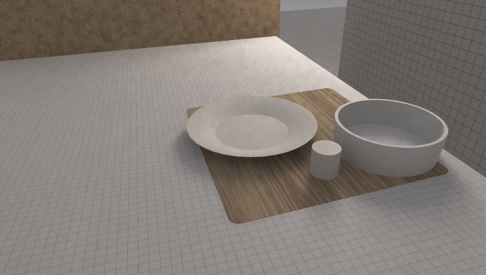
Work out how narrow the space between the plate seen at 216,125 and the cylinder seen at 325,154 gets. about 0.023 meters
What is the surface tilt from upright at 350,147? about 2°
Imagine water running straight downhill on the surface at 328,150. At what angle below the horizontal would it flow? about 0°
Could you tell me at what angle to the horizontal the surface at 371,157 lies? about 87°
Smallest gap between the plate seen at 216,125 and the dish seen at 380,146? about 0.024 meters
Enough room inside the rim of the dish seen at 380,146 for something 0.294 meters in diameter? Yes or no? no
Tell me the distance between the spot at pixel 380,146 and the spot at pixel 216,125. about 0.261 meters
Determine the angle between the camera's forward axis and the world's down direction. about 60°
